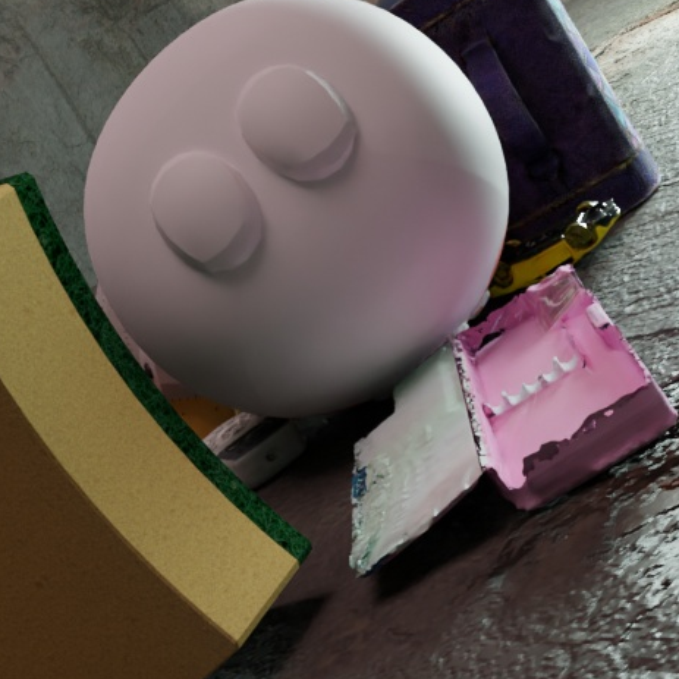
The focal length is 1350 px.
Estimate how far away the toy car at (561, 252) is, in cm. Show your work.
Edges: (491, 281), (621, 210)
Actual size across the view ≈ 9.9 cm
Size in the image = √((621 − 491)² + (281 − 210)²) = 148 px
Distance from the camera = focal length × actual size ÷ size in the image = 1350 × 9.9 ÷ 148 = 90.3 cm
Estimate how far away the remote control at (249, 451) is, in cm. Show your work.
Edges: (233, 475), (297, 420)
Actual size across the view ≈ 5.6 cm
Size in the image = √((297 − 233)² + (475 − 420)²) = 84 px
Distance from the camera = focal length × actual size ÷ size in the image = 1350 × 5.6 ÷ 84 = 90.0 cm
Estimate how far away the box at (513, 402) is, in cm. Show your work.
Edges: (350, 563), (648, 369)
Actual size across the view ≈ 18.0 cm
Size in the image = √((648 − 350)² + (563 − 369)²) = 356 px
Distance from the camera = focal length × actual size ÷ size in the image = 1350 × 18.0 ÷ 356 = 68.3 cm
